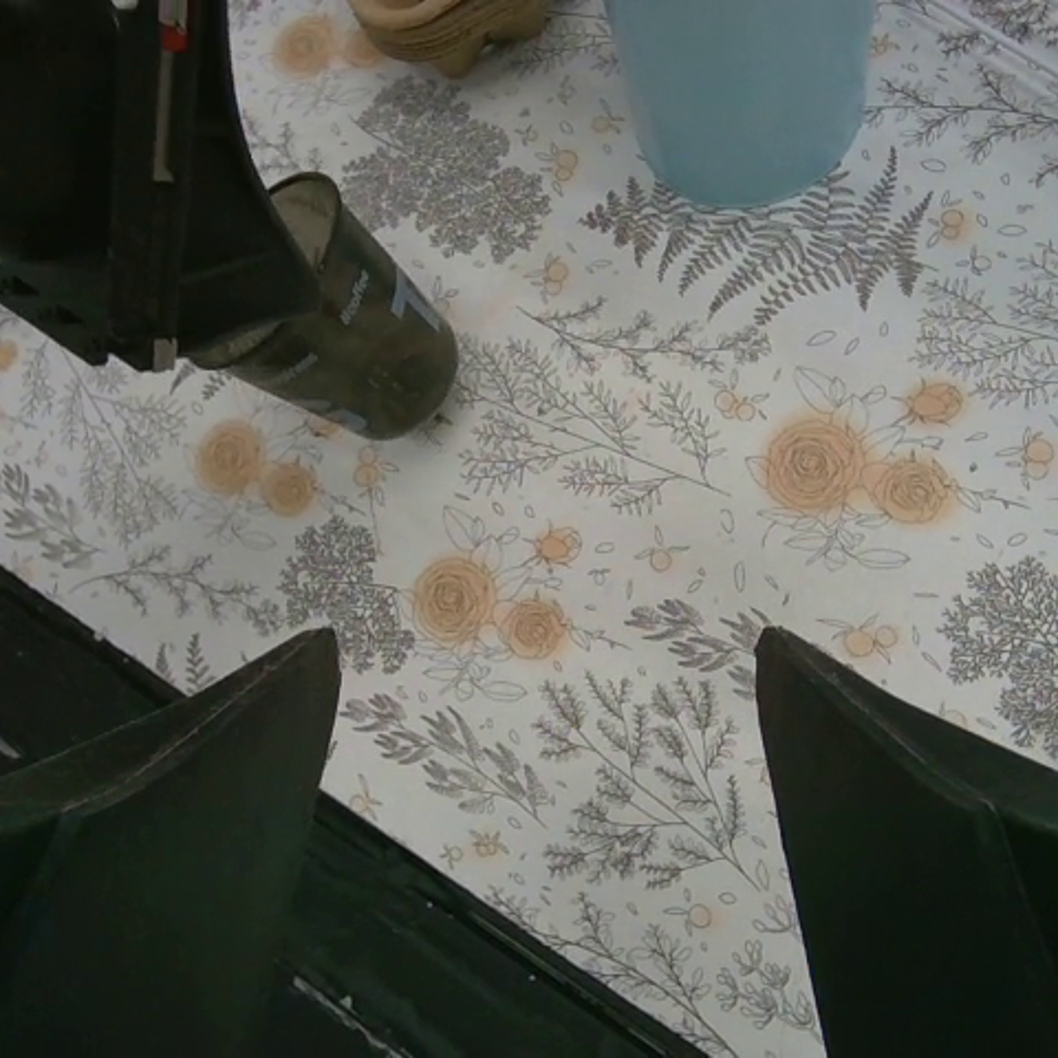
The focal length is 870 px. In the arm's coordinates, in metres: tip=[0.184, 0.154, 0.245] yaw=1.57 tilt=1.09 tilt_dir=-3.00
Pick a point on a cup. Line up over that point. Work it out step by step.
Cup: at (743, 87)
Spot straight below the gripper: (694, 691)
Error right in the image ~ 0.036 m
Error up in the image ~ 0.221 m
Image right, in the arm's axes = (cos(yaw), sin(yaw)) = (cos(1.57), sin(1.57)) = (0.001, 1.000)
Image up, in the arm's axes = (-sin(yaw), cos(yaw)) = (-1.000, 0.001)
Move = error right * image right + error up * image up = 0.036 * (0.001, 1.000) + 0.221 * (-1.000, 0.001) = (-0.221, 0.036) m
New position = tip + move = (0.184, 0.154) + (-0.221, 0.036) = (-0.037, 0.190) m
Length of the move = sqrt((-0.221)**2 + 0.036**2) = 0.224 m
Lined up before moving (within 0.02 m)? 0.224 >= 0.02, so no
